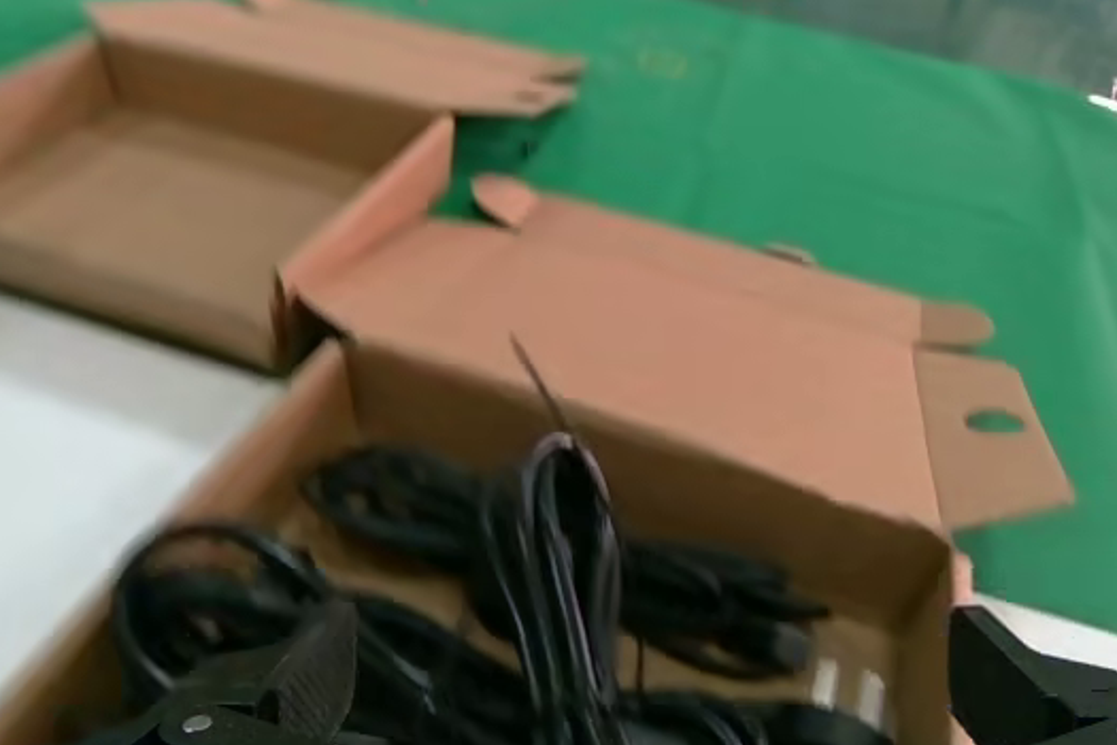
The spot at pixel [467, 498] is 28mm above the table.
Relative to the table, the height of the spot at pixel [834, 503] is 54mm.
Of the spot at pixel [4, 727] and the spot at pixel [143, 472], the spot at pixel [4, 727] is higher.
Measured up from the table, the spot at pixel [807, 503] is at 50mm.
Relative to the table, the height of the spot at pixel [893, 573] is 33mm.
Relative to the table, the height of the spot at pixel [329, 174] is 0mm.
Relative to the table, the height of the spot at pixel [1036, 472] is 51mm.
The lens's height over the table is 291mm.
